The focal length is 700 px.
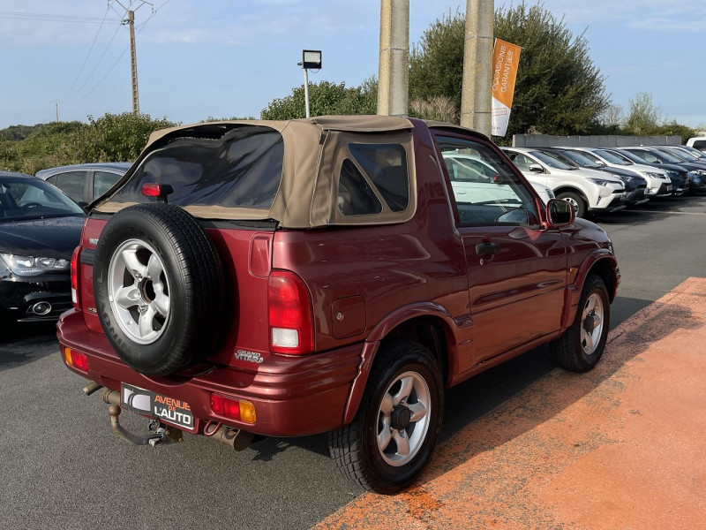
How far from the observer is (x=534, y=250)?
14.4 ft

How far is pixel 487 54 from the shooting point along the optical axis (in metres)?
14.1

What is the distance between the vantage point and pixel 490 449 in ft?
13.1

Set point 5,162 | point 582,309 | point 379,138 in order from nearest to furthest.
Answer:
point 379,138, point 582,309, point 5,162

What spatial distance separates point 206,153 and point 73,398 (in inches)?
90.2

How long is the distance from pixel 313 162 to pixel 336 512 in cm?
164

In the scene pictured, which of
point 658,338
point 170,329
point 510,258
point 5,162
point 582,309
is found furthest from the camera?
point 5,162

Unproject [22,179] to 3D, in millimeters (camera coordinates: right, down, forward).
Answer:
(-3466, -893, 7324)

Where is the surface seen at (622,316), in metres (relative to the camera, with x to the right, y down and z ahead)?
(2.75, 0.53, 7.13)

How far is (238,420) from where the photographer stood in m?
2.98

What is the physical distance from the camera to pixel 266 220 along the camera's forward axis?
3.00 metres

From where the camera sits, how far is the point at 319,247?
2990 mm

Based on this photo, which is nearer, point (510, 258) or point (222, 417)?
point (222, 417)

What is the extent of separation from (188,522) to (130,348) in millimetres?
845

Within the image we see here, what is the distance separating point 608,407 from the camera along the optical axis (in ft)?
15.2

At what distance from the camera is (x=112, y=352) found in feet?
11.3

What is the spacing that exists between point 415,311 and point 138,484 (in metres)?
1.67

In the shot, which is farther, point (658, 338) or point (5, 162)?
point (5, 162)

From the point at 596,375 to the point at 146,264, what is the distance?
362 cm

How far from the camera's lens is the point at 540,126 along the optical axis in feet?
121

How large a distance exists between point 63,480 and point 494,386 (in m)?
2.92

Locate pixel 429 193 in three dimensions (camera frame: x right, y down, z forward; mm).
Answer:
(397, -374, 3633)

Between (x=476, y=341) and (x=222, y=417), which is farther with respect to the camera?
(x=476, y=341)
